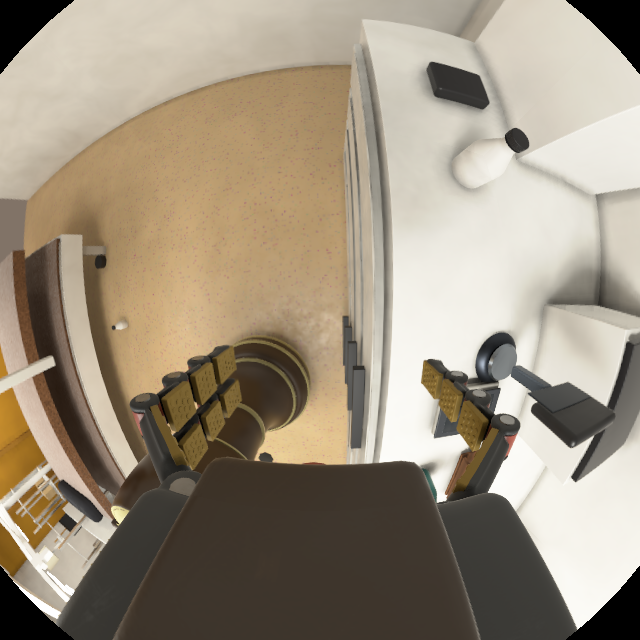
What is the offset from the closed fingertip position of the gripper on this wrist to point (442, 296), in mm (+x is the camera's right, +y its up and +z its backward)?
(201, 78, -211)

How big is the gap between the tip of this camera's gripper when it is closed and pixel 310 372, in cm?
119.9

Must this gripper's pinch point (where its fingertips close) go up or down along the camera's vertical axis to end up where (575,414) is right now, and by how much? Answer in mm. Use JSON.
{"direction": "down", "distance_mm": 81}

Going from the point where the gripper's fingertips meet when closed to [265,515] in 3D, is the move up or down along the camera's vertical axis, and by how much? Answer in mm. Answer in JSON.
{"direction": "up", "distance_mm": 16}

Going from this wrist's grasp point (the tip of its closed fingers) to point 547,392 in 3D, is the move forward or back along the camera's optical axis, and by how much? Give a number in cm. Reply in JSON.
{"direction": "forward", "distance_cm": 6.2}

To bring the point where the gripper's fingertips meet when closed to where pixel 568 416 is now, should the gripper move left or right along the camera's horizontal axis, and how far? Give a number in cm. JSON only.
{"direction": "right", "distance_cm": 29.9}

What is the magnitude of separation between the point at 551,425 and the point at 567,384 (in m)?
0.12

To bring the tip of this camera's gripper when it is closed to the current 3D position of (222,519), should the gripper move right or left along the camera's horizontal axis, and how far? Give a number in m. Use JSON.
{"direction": "left", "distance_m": 0.017}

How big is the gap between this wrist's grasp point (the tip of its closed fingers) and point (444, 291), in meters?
0.30

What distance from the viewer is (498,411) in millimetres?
421

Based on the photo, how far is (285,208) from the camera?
1.15 m

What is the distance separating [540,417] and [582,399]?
9.2cm

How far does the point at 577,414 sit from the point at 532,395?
0.252 feet

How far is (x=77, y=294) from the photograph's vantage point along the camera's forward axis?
980 mm

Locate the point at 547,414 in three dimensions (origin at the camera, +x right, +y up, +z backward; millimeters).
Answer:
(280, -116, -189)

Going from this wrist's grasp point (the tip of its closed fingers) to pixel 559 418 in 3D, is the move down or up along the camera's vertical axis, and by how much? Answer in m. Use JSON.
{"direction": "down", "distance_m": 0.080}

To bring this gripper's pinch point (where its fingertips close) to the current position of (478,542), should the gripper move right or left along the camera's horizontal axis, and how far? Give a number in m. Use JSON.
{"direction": "right", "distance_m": 0.023}

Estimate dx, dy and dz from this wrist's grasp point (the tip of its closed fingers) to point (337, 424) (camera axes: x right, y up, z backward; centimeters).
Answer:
(10.2, -60.8, -124.0)

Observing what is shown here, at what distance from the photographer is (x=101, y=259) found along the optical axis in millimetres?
1197

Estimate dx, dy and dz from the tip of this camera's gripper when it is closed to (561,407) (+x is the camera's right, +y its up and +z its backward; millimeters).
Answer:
(303, -74, -21)
